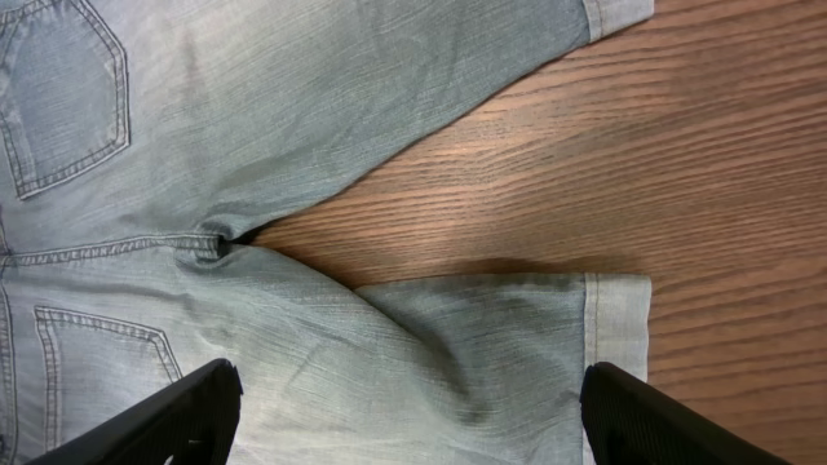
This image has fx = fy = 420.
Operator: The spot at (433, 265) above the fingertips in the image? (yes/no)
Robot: yes
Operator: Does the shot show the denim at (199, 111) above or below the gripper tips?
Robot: above
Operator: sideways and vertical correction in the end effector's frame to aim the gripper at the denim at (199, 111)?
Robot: 14.6cm left and 2.7cm up
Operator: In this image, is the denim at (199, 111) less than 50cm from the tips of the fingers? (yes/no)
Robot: yes
